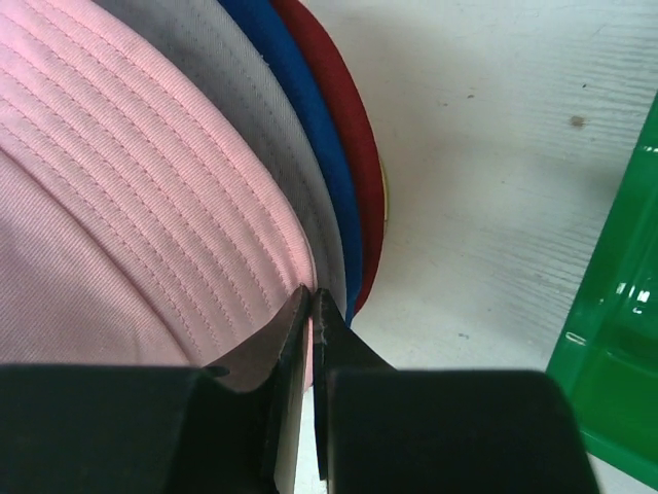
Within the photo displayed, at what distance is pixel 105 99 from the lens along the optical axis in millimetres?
123

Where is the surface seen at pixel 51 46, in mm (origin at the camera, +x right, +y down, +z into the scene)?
(-85, -63, 121)

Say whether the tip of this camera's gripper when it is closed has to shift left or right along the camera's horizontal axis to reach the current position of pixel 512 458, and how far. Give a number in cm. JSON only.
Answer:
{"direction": "right", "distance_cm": 2.0}

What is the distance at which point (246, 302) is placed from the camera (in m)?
0.141

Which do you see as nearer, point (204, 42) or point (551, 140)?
point (204, 42)

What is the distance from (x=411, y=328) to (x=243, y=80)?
0.714 feet

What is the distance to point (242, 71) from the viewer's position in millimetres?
123

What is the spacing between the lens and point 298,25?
5.19 inches

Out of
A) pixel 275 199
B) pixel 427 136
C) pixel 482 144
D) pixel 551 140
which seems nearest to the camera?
pixel 275 199

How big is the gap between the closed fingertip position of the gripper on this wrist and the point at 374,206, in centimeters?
4.2

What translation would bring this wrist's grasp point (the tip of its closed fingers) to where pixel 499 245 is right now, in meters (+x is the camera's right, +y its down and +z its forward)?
(0.105, -0.021, 0.084)

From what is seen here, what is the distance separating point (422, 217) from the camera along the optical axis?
262 mm

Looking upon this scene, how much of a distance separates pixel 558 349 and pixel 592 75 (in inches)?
4.94

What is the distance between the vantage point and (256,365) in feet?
0.259

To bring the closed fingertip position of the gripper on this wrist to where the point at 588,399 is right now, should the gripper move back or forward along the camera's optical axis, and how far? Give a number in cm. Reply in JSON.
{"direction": "forward", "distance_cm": 3.2}

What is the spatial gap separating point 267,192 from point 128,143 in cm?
4.7

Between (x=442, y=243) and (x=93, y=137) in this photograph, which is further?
(x=442, y=243)

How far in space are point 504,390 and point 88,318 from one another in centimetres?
14.3

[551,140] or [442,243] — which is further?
[442,243]

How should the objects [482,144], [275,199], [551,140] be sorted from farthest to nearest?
[482,144]
[551,140]
[275,199]

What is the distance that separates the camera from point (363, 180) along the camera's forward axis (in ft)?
0.482

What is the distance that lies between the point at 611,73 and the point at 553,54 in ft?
0.089

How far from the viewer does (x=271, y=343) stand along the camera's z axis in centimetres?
9.3

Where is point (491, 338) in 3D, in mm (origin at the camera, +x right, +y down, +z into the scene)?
(102, 53, 252)

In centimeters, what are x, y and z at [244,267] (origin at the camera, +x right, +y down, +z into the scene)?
(-2.9, 0.5, 13.7)

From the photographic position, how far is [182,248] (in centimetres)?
13.3

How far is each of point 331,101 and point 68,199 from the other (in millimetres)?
91
